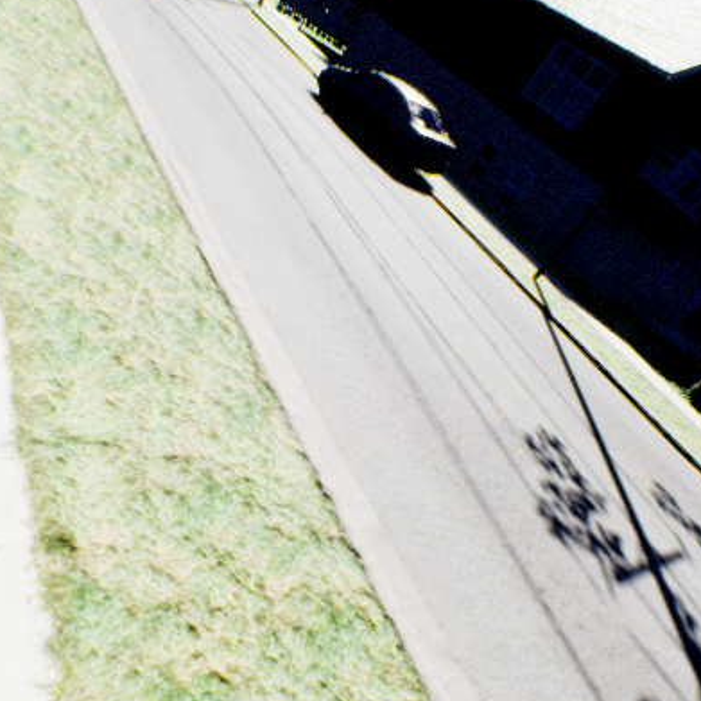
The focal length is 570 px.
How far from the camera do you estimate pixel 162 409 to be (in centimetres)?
380

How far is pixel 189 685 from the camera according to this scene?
256 centimetres

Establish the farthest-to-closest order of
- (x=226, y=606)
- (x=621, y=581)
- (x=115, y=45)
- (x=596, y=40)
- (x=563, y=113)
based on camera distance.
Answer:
1. (x=563, y=113)
2. (x=596, y=40)
3. (x=115, y=45)
4. (x=621, y=581)
5. (x=226, y=606)

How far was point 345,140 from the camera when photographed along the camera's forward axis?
1467 centimetres

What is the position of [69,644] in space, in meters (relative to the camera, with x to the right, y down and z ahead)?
(-1.23, 1.28, 2.41)

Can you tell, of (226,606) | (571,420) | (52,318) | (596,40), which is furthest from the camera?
(596,40)

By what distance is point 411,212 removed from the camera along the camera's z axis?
12844mm

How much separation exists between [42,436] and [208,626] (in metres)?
1.39

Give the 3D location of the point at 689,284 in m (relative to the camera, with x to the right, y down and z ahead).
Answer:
(17.50, -3.36, 30.40)

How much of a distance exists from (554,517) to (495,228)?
12.3 meters

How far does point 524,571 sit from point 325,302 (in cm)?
360

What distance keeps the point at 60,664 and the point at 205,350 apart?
8.52ft

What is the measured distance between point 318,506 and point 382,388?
2.25 meters

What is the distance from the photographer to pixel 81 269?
14.6ft

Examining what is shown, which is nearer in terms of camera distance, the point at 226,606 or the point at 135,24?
the point at 226,606

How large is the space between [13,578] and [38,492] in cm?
48

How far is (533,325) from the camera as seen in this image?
11.5 meters

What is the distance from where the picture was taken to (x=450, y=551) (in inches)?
181

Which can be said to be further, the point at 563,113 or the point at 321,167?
the point at 563,113

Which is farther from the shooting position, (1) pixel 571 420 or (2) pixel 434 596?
(1) pixel 571 420

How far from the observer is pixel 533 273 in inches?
589

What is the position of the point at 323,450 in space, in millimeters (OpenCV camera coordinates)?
(-226, 830, 4655)

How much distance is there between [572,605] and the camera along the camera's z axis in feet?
16.3
